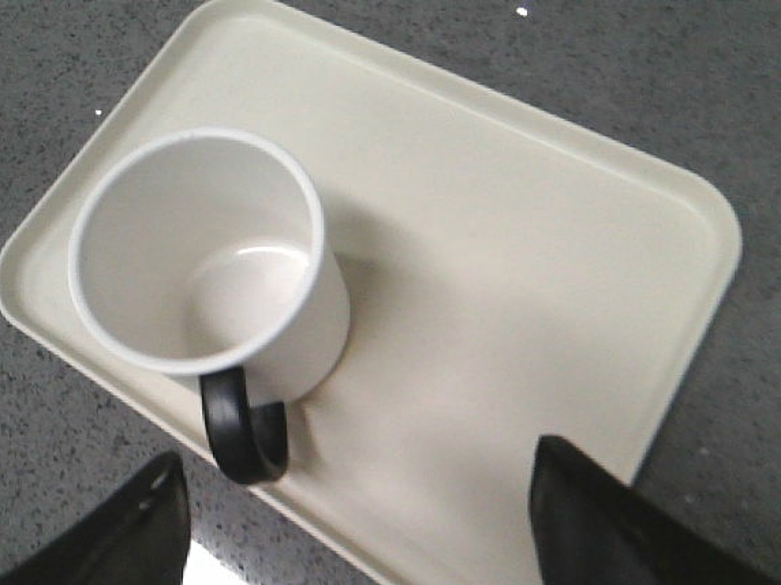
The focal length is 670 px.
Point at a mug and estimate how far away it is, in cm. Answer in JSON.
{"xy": [204, 272], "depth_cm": 30.3}
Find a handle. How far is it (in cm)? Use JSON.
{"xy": [246, 435], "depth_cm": 22.4}
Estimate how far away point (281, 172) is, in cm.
25.3
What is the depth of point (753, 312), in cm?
28.4
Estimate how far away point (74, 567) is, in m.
0.079
